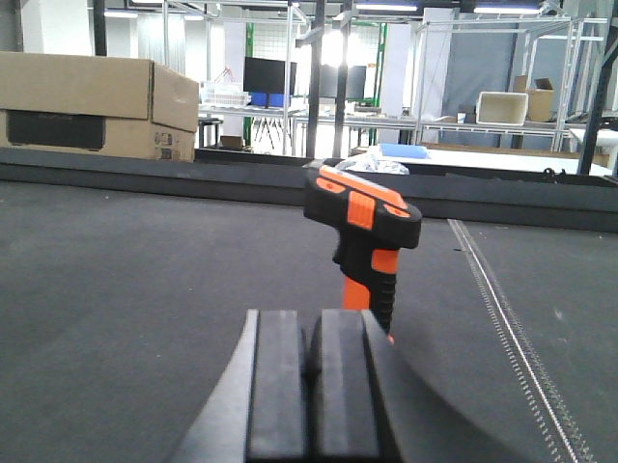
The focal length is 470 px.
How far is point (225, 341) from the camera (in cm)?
46.1
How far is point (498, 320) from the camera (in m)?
0.544
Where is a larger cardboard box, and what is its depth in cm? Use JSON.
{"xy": [99, 105], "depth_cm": 107.6}
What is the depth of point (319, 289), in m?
0.592
